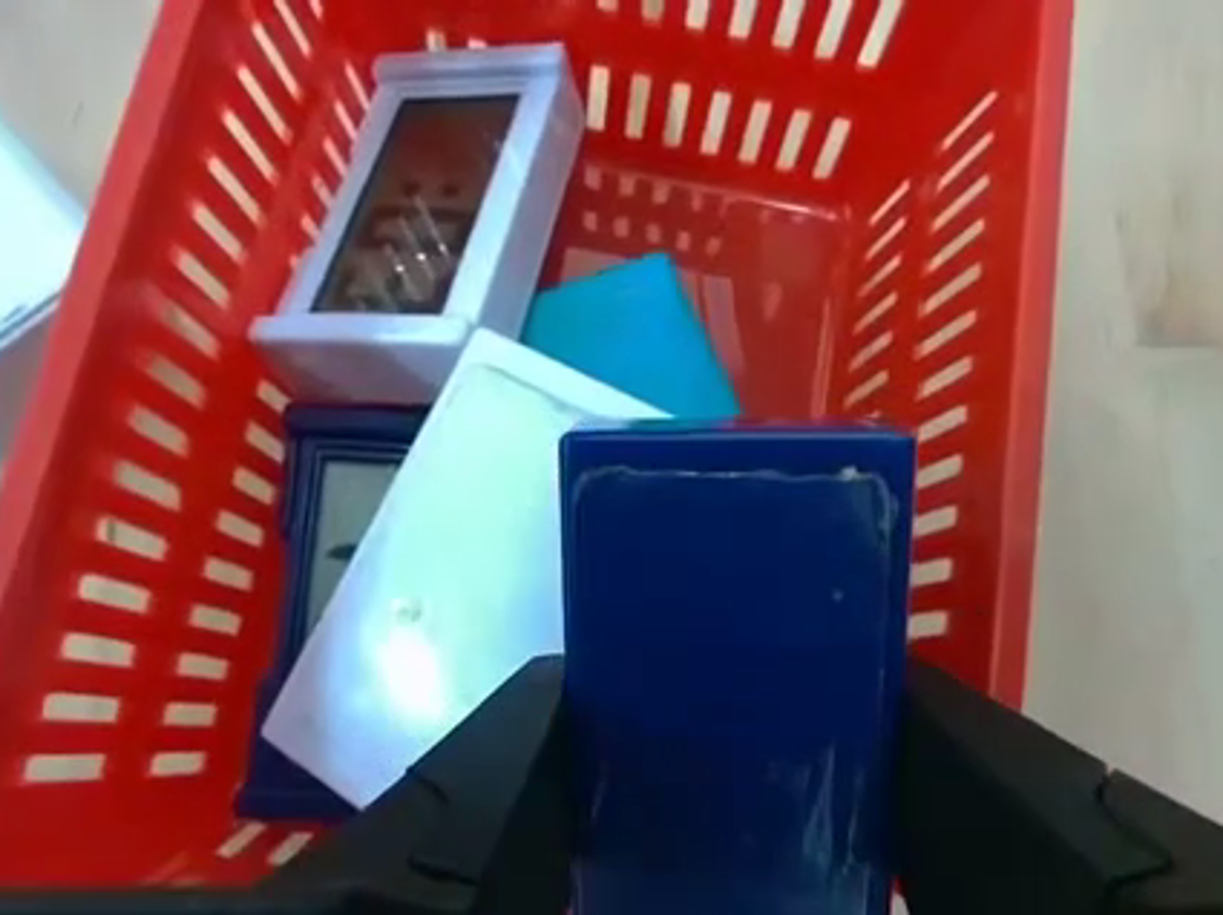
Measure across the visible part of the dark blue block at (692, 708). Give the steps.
Actual size: about 3.2 cm
Edge pixels: (568, 706), (896, 713)
Apparent size = sqrt((896 - 568)^2 + (713 - 706)^2) = 328 px
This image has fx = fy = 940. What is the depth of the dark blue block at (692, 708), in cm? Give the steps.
Depth = focal length * actual size / apparent size = 940 * 3.2 / 328 = 9.2 cm
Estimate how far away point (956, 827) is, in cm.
7.9
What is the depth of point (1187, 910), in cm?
5.2
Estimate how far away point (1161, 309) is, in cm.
18.1
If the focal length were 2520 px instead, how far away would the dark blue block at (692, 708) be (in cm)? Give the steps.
Depth = focal length * actual size / apparent size = 2520 * 3.2 / 328 = 24.6 cm
